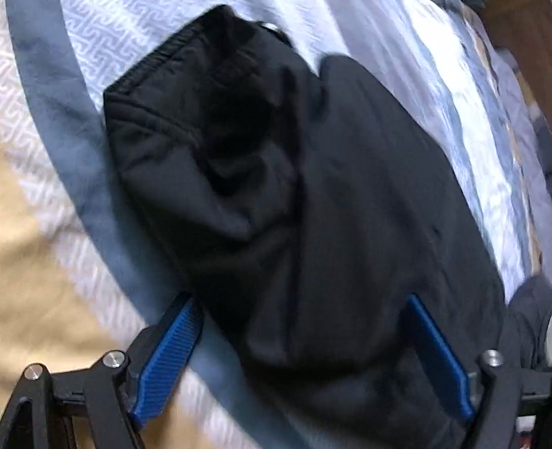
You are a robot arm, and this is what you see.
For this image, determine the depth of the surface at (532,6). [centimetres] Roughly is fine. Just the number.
83
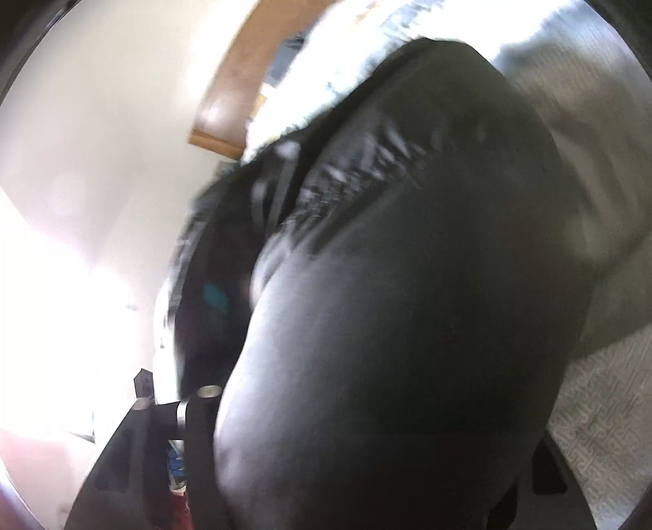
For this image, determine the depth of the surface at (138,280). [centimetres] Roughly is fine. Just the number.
129
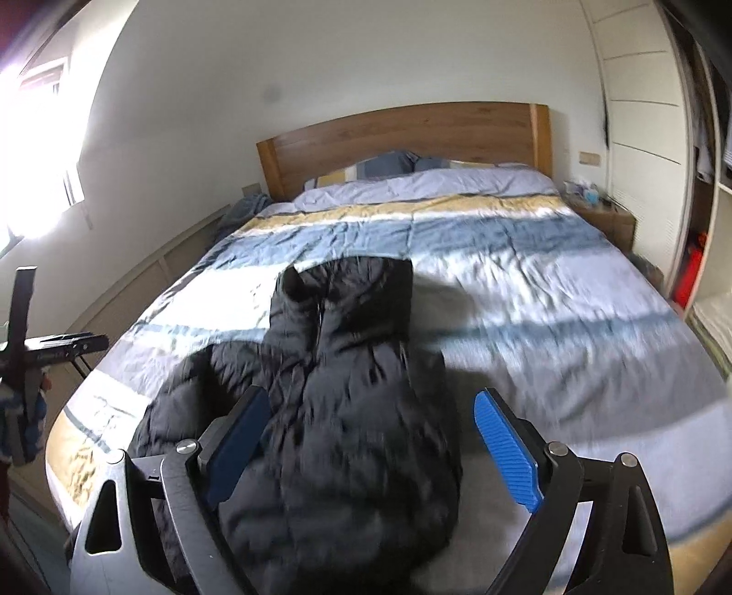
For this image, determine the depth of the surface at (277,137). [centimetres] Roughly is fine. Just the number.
153
